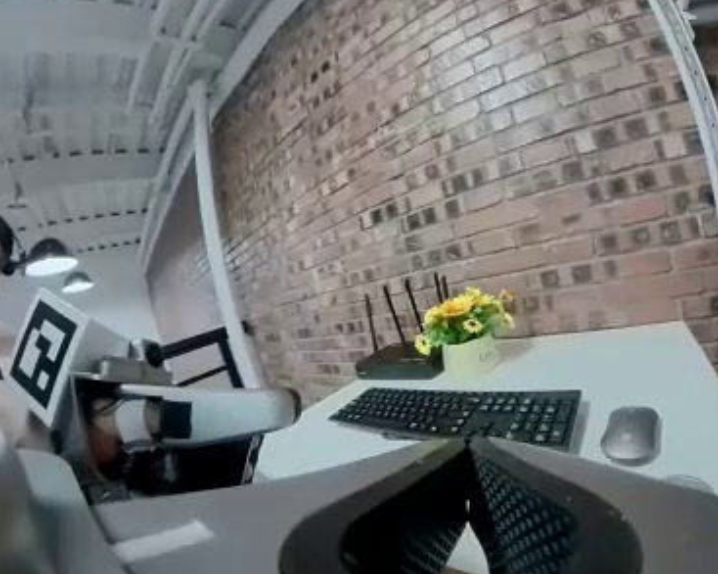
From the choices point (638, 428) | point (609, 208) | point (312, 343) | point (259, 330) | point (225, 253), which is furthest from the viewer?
point (225, 253)

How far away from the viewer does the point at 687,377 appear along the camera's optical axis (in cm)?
23.6

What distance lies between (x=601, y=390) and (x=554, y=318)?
31.8cm

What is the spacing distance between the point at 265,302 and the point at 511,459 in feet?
5.728

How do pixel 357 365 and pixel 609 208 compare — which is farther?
pixel 357 365

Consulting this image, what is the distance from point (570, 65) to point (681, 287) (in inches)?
22.98

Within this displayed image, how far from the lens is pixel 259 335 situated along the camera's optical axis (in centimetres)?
188.7

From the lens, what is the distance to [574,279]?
0.559 metres

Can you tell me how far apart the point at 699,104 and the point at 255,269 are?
1917 millimetres

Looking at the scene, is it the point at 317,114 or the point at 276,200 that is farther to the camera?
the point at 276,200

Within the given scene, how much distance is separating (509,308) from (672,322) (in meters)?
0.407

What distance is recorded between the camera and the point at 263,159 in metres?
1.508

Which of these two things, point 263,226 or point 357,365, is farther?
point 263,226

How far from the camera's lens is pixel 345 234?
112.1 cm

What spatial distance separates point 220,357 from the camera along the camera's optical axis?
1.922 meters

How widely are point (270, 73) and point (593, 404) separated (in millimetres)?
1833

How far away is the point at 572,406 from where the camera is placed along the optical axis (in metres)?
0.287

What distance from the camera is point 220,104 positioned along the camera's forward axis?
1883mm

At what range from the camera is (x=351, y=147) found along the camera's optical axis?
103.3 cm

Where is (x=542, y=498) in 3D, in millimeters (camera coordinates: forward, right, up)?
(50, 38, -50)

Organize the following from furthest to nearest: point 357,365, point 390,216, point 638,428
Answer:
point 390,216 > point 357,365 > point 638,428

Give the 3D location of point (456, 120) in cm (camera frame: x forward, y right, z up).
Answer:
(71.9, 23.9, 46.1)

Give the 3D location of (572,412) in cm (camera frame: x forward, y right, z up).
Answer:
(27.9, 25.0, -16.0)
